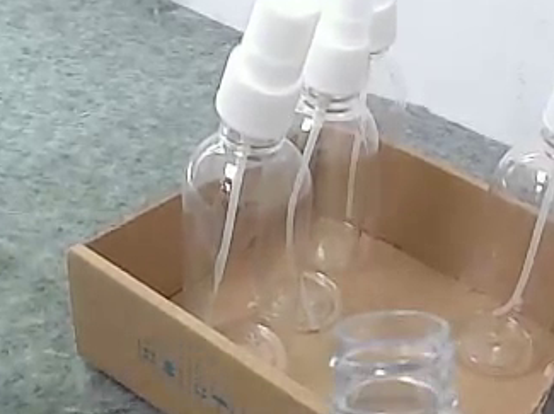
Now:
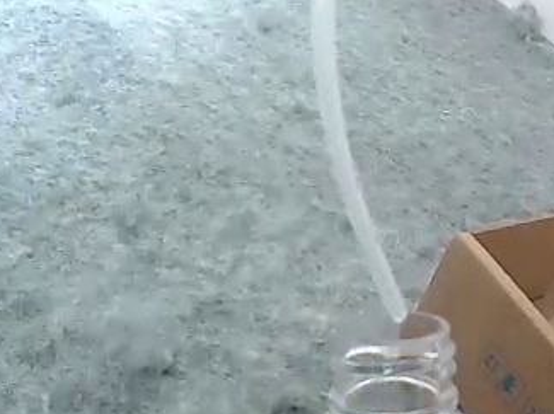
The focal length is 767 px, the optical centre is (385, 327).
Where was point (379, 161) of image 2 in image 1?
[20, 188]
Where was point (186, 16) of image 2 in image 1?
out of view
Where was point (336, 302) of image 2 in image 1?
out of view
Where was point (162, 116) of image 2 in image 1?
out of view
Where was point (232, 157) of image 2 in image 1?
out of view
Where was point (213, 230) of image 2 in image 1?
out of view
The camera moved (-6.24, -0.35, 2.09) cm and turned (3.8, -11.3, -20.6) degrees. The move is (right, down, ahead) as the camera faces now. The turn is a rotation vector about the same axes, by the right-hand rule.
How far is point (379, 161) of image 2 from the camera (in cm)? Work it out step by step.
Same point in image 1: (20, 188)
Lens distortion: small
Without the rotation = (20, 188) rotated by (-3.8, 11.3, 20.6) degrees = (249, 162)
Disparity in x = 249 - 379 = -130 px
Pixels from centre = 249 - 385 = -136 px
Depth = (focal length * move right - pixels from centre * move ahead) / disparity = (767 * (-6.24) - (-136) * 2.09) / (-130) = (-4786.08 - (-284.24)) / (-130) = -4501.84 / (-130) = 34.6 cm
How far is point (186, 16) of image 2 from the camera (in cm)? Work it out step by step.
Same point in image 1: out of view, so can't triangulate
Estimated depth: about 37.5 cm
